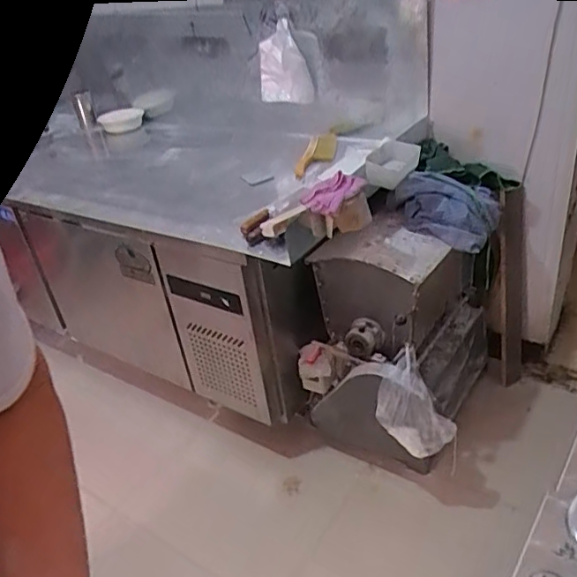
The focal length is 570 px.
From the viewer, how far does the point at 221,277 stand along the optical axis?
1.513m

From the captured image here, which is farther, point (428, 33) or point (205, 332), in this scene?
point (205, 332)

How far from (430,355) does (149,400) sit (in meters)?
1.083

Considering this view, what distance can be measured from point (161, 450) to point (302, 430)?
19.69 inches

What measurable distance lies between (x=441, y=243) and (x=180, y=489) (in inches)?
44.88

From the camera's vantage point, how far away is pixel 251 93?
1.967m

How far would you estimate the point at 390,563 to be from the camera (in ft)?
5.928

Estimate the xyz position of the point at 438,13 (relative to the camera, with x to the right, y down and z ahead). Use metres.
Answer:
(0.339, -0.624, 1.283)

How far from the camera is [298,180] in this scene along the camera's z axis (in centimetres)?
167.1

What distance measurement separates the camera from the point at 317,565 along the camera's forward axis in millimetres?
1931

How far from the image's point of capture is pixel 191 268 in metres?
1.576

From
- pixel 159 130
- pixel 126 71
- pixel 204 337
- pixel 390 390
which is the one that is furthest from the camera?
pixel 126 71

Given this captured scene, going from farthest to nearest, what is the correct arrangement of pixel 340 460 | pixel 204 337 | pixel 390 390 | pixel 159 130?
pixel 159 130 > pixel 340 460 > pixel 204 337 > pixel 390 390

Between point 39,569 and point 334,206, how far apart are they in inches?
40.30

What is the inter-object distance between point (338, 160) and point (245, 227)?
21.33 inches

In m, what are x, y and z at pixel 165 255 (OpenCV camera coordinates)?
(-0.350, -0.094, 1.608)

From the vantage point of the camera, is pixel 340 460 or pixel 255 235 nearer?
pixel 255 235

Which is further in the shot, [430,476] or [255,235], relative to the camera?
[430,476]

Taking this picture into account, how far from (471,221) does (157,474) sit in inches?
50.99

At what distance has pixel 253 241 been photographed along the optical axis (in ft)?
4.512

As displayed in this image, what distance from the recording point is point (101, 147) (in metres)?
2.456

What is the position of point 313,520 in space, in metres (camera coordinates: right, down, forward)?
(0.087, 0.804, 1.962)

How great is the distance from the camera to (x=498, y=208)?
5.139 feet
